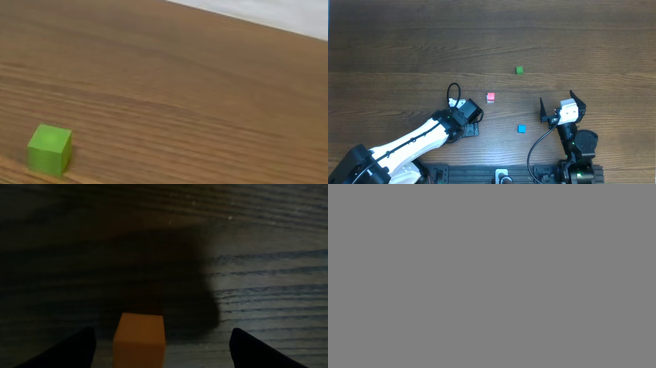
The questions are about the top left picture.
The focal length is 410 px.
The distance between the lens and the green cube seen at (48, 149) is 30.3 cm.
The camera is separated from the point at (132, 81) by 43.7 cm.
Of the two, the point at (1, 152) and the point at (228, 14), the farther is the point at (228, 14).
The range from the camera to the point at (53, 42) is 47.1 cm.
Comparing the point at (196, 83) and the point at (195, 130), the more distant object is the point at (196, 83).
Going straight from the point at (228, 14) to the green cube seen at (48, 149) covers 40.7 cm.
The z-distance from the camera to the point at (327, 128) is 42.6 cm.
